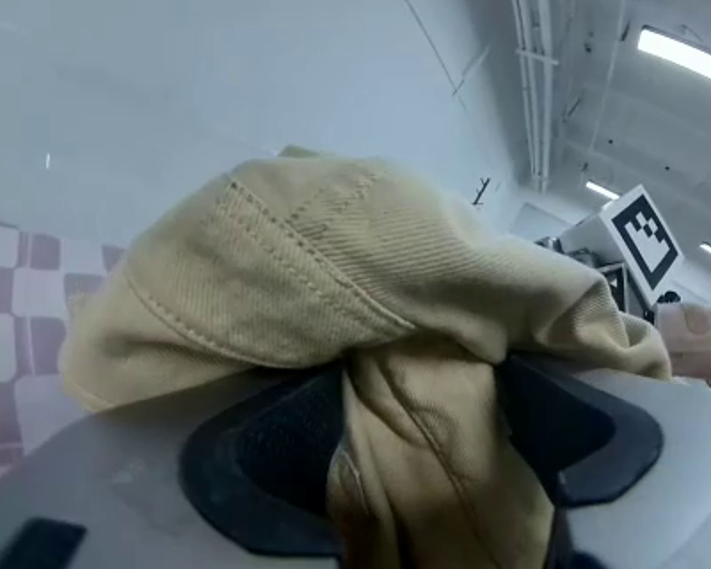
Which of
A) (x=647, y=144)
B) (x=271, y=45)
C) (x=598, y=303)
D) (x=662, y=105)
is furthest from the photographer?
(x=647, y=144)

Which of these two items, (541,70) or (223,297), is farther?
(541,70)

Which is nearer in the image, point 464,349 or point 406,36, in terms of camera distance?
point 464,349

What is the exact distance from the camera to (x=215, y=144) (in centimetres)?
107.8

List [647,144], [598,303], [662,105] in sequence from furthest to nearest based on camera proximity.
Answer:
1. [647,144]
2. [662,105]
3. [598,303]

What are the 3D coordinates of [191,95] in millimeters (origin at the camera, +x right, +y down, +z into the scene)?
(-706, -701, 877)

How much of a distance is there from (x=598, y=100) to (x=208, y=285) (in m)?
4.45

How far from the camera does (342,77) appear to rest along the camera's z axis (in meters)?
1.19

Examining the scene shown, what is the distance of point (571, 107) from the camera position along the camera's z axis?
249.8 cm

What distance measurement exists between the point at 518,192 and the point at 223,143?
526.9 centimetres

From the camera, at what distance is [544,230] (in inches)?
166.27

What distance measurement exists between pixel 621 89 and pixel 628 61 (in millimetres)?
519

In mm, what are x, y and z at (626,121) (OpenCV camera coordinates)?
(3568, -2069, 1985)

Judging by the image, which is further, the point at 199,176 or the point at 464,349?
the point at 199,176

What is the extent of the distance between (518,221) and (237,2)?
5.42 m

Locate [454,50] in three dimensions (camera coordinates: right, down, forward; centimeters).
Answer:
(67.1, -177.6, 146.6)

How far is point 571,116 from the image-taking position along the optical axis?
274.8 cm

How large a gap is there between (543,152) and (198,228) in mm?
4183

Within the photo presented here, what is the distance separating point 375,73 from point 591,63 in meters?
2.90

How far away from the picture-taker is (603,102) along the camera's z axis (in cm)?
147.1

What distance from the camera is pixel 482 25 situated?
141.5 centimetres

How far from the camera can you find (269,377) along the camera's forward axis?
0.08 m

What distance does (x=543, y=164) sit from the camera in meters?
3.17
